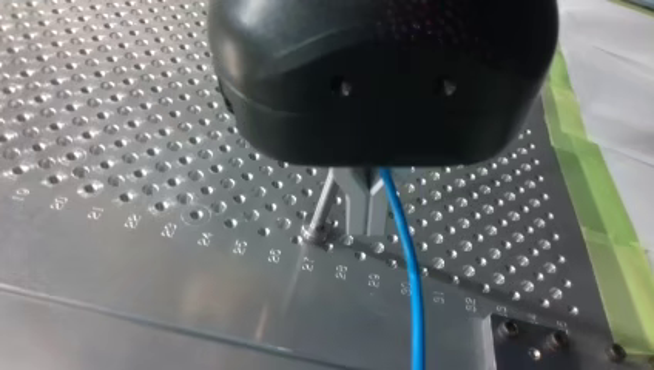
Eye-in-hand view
point (498,161)/point (441,353) farther from lens: point (498,161)
camera range to point (639,236) (centimeters): 36.1
which farther point (50,187) vs point (102,82): point (102,82)
point (33,17) range from camera (centimeters): 35.5
point (361,301) z-depth (centimeters): 26.2
